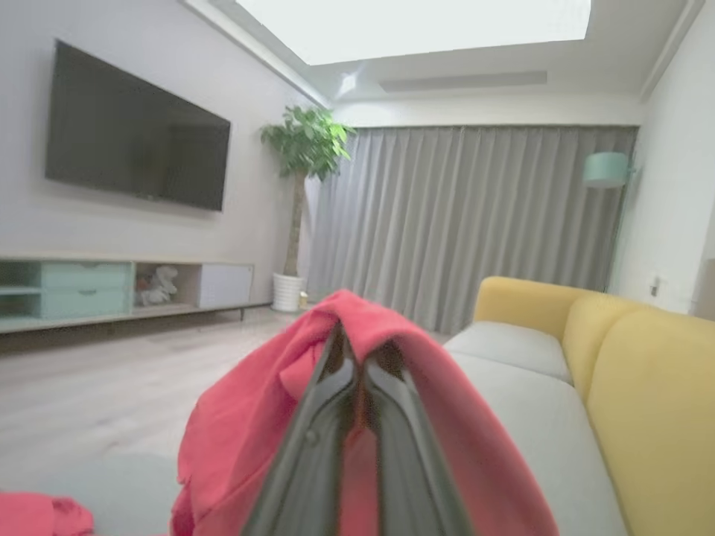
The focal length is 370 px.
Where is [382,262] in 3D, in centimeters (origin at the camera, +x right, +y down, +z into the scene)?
(27.6, -5.8, 409.0)

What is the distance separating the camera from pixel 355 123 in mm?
4264

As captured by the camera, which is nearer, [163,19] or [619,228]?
[163,19]

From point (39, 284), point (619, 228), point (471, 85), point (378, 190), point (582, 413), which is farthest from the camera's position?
point (378, 190)

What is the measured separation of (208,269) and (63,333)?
0.926 meters

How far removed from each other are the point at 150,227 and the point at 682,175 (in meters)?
3.158

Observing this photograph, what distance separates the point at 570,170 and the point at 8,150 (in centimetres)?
398.1

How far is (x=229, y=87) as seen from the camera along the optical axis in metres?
3.019

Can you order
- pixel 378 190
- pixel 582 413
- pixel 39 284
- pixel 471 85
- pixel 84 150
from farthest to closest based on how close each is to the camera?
1. pixel 378 190
2. pixel 471 85
3. pixel 84 150
4. pixel 39 284
5. pixel 582 413

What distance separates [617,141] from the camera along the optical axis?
10.520 feet

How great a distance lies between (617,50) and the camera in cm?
264.6

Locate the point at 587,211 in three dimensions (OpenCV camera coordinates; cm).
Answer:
(204.4, -50.6, 327.7)

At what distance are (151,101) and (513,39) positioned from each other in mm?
2566

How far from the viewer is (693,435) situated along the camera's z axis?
1.666ft

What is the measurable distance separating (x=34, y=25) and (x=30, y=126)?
0.493m

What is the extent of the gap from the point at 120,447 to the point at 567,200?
12.031ft

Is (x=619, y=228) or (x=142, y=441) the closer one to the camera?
(x=142, y=441)

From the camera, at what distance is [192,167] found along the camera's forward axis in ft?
8.943

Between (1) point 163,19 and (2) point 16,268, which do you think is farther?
(1) point 163,19

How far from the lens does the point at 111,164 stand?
220.6 centimetres

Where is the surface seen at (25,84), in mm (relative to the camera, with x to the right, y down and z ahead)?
(-1668, -926, 1841)

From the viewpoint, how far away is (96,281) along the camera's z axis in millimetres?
1977

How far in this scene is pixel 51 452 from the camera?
104.7 centimetres
